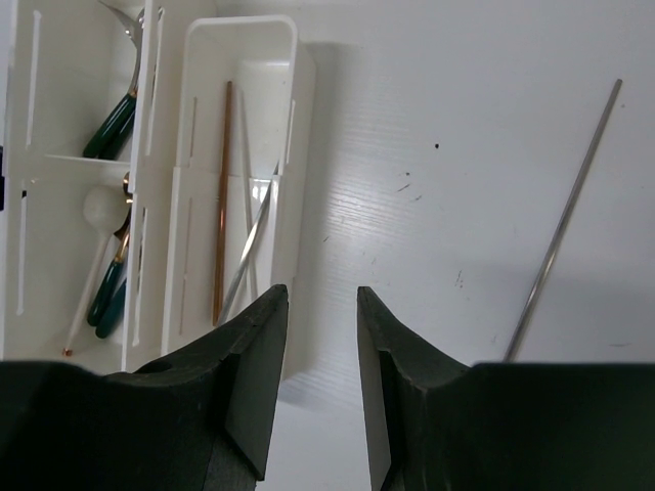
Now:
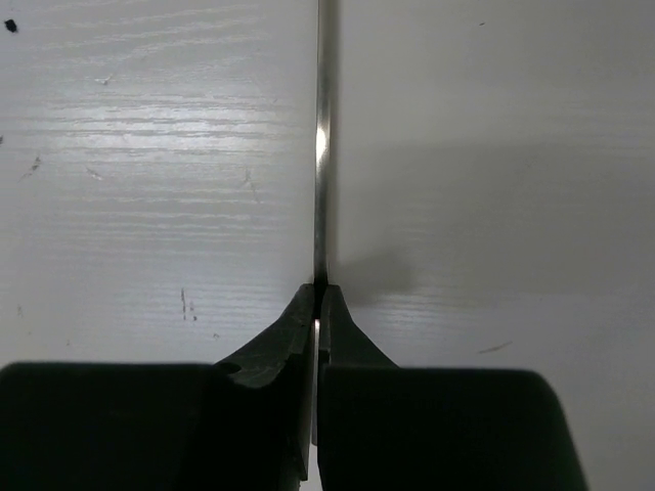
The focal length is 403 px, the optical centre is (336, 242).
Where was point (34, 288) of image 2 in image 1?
[389, 251]
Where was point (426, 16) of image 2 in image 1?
[617, 179]
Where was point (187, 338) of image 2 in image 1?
[454, 295]
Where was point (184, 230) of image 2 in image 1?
[475, 242]
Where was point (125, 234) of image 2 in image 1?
[446, 237]
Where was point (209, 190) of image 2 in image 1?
[494, 227]
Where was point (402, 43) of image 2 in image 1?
[604, 187]
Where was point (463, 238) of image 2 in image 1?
[614, 279]
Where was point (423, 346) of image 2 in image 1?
[579, 332]
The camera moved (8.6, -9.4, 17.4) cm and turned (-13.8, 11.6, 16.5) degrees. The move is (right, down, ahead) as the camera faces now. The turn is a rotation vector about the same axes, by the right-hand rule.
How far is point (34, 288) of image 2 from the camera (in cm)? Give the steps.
In image 1: (389, 251)
Lens distortion: small
Corrected for the turn = (389, 251) rotated by (13.8, -11.6, -16.5) degrees = (294, 150)
Disparity in x = 294 - 34 = 260 px
Pixels from centre = 294 - 336 = -42 px
Depth = (focal length * move right - pixels from centre * move ahead) / disparity = (403 * 8.6 - (-42) * 17.4) / 260 = (3465.8 - (-730.8)) / 260 = 4196.6 / 260 = 16.1 cm
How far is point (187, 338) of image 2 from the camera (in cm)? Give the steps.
In image 1: (454, 295)
Lens distortion: small
Corrected for the turn = (454, 295) rotated by (13.8, -11.6, -16.5) degrees = (366, 175)
Disparity in x = 366 - 187 = 179 px
Pixels from centre = 366 - 336 = 30 px
Depth = (focal length * move right - pixels from centre * move ahead) / disparity = (403 * 8.6 - 30 * 17.4) / 179 = (3465.8 - 522) / 179 = 2943.8 / 179 = 16.4 cm
